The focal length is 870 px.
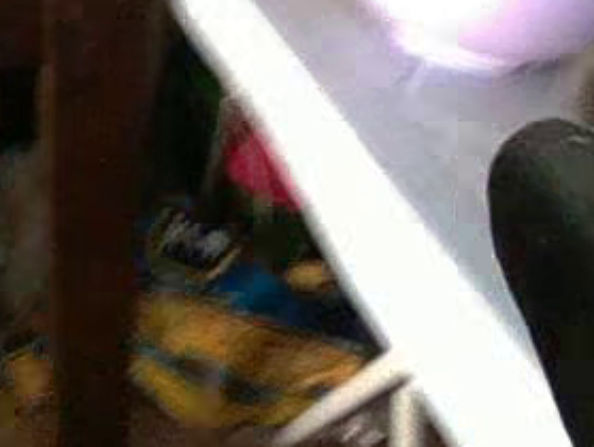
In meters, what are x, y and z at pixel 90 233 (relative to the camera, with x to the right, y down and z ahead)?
(-0.138, 0.007, 0.570)

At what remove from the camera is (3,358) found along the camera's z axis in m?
0.994

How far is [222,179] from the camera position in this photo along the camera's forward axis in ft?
3.294

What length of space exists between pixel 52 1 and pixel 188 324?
507mm

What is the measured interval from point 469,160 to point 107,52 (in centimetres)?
27.2

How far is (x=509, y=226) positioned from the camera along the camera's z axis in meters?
0.101

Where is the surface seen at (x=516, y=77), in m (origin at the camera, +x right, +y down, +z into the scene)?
(0.081, -0.055, 0.330)

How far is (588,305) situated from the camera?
83 mm

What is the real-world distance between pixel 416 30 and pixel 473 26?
0.106 feet

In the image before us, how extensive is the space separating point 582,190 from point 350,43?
10.48 inches

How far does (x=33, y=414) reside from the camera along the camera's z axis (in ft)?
3.347

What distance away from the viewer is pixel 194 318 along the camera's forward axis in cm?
90.5

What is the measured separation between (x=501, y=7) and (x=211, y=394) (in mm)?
671

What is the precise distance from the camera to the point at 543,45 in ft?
0.991

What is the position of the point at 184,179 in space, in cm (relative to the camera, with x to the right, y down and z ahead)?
(-14.0, -5.4, 105.5)

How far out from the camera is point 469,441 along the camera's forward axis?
23.0 cm

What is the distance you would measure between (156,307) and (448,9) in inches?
26.24

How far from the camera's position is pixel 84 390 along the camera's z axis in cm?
68.9
